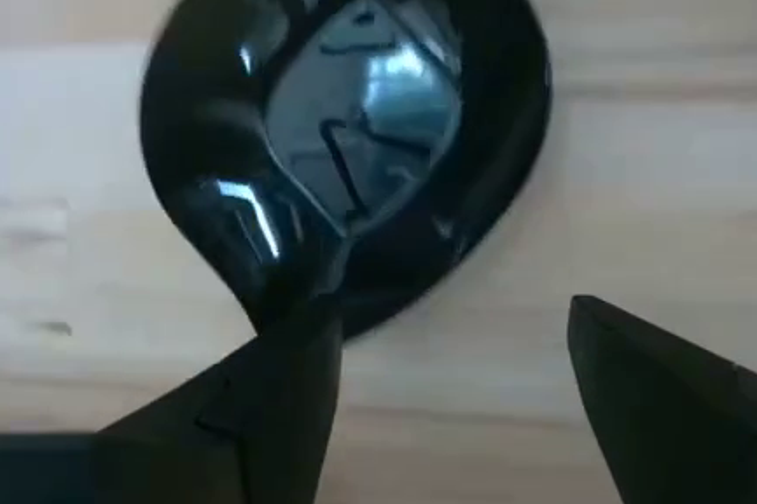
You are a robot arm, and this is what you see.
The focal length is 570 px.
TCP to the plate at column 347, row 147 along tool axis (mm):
24
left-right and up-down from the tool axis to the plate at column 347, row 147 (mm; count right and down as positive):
(-23, -28)
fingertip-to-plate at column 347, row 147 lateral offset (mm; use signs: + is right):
-23
